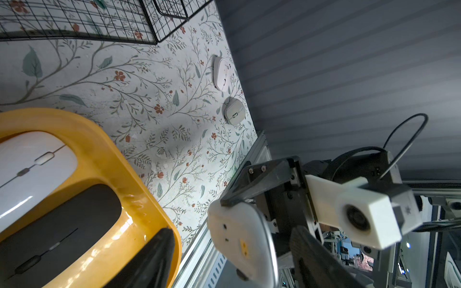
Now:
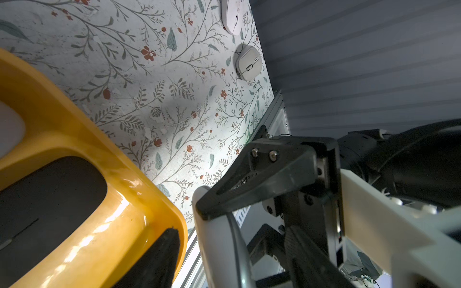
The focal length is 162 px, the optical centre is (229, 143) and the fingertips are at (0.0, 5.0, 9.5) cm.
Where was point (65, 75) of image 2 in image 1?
[103, 127]
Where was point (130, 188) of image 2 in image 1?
[138, 210]
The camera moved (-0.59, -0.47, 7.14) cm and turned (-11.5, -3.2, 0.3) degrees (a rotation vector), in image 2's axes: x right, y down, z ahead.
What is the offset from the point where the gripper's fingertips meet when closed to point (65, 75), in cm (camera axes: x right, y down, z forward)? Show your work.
Same point in image 1: (103, 127)
Lens distortion: small
With the camera's turn undone = (103, 127) rotated by (11.5, 3.2, -0.3) degrees = (112, 95)
Shift in x = 112 - 65 = 47 px
Pixels from centre = 112 - 229 = -117 px
Depth = (focal length * move right - pixels from centre * move ahead) / shift = (162 * (-0.59) - (-117) * 7.14) / 47 = (-95.58 - (-835.38)) / 47 = 739.8 / 47 = 15.7 cm
Right of the camera: about -16.0 cm
Down from the camera: about -6.2 cm
Offset = (right, down, depth) - fingertips = (-16.0, -6.2, 15.7) - (0.0, 5.0, 9.5) = (-16.0, -11.2, 6.2) cm
Between the fingers? no
